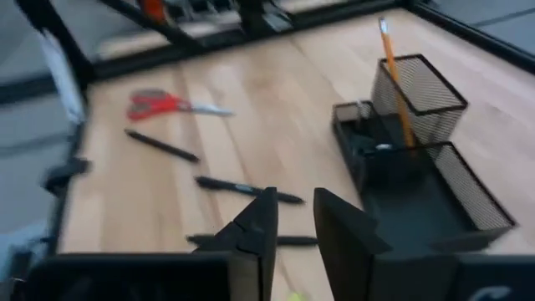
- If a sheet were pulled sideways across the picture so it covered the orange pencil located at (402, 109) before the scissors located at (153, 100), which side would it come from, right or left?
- right
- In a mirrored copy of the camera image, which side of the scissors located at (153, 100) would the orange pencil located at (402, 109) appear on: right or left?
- left
